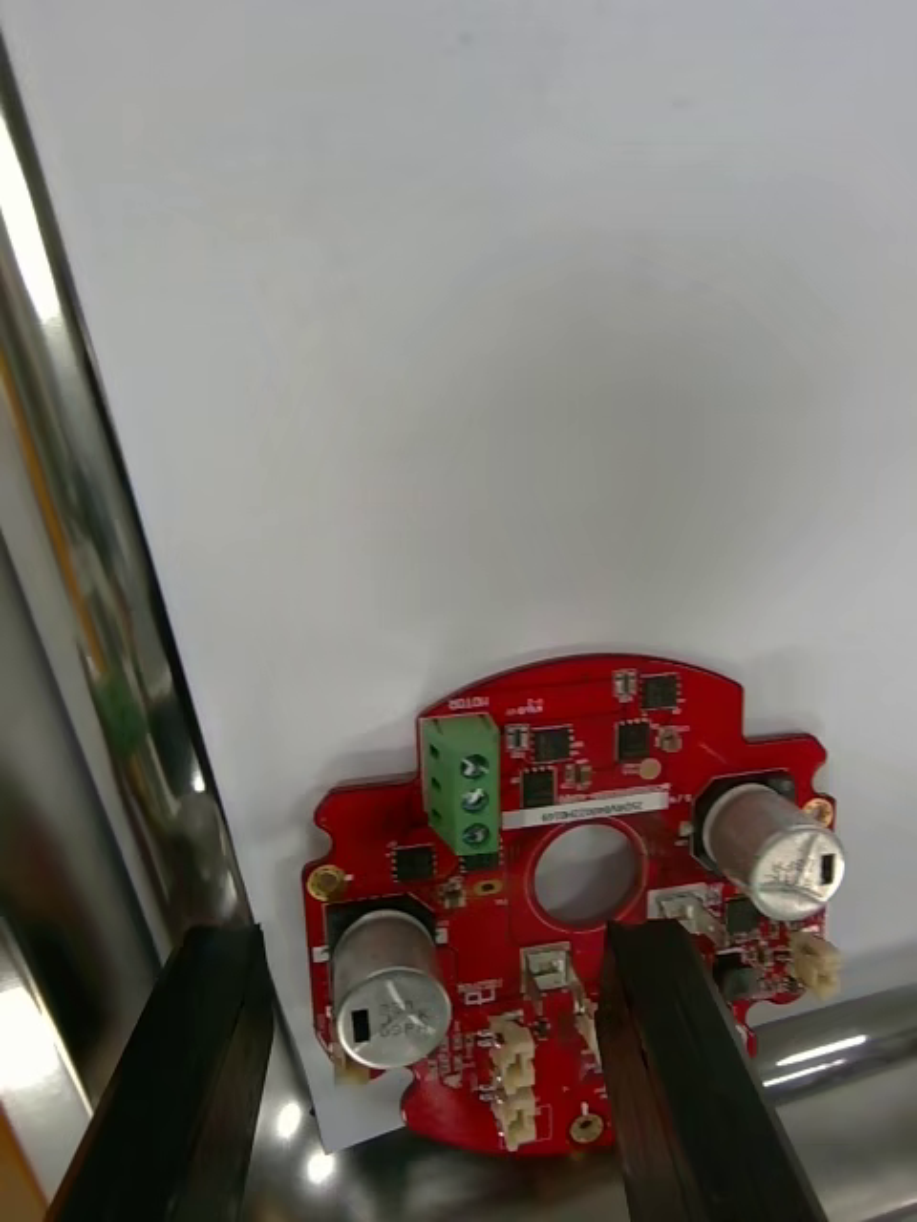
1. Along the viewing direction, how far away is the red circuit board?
4.7 in
